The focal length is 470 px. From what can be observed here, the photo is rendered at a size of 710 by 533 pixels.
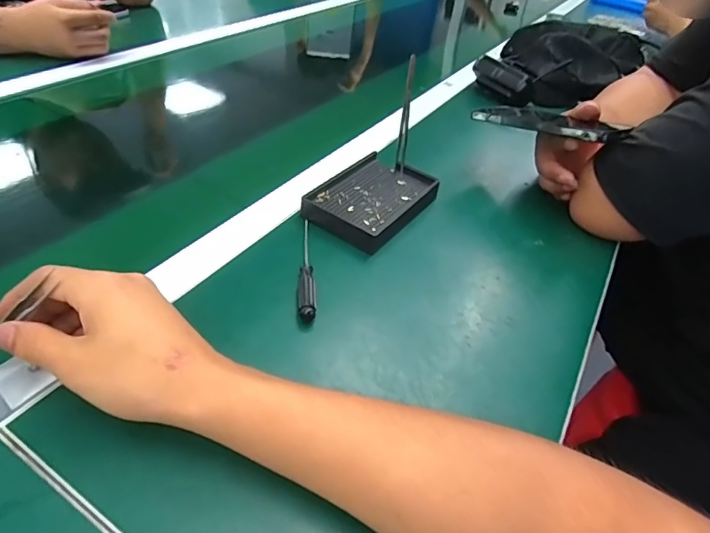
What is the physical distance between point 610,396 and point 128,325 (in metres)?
0.759

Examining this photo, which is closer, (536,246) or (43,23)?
(536,246)

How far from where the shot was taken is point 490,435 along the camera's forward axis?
0.808 feet

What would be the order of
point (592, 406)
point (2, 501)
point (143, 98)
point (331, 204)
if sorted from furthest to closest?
point (143, 98)
point (592, 406)
point (331, 204)
point (2, 501)

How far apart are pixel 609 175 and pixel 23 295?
49.9 cm

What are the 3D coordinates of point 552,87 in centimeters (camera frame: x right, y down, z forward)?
(32.3, -29.3, 76.0)

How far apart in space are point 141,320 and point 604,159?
0.444m

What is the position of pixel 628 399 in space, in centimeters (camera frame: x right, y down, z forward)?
(42.1, 20.5, 71.9)

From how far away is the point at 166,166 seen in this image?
1.197m

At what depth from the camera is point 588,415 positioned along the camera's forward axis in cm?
76.3

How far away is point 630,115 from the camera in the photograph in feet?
2.130

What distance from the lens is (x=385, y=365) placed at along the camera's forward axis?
348mm

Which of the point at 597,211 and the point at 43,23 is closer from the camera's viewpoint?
the point at 597,211

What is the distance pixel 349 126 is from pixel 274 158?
14.75 inches

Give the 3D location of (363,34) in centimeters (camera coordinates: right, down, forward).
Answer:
(2.9, -79.0, 158.2)

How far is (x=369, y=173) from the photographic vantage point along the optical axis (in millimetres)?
525

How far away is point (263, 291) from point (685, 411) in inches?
21.53

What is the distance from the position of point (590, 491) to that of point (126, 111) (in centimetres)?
115.8

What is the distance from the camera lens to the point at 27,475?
26.4 centimetres

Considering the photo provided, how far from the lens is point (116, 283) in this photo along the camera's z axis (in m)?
0.272

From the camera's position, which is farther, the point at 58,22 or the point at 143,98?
the point at 143,98

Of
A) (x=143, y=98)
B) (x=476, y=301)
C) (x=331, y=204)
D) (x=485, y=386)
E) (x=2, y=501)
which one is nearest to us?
(x=2, y=501)

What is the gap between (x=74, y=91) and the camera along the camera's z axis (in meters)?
0.717
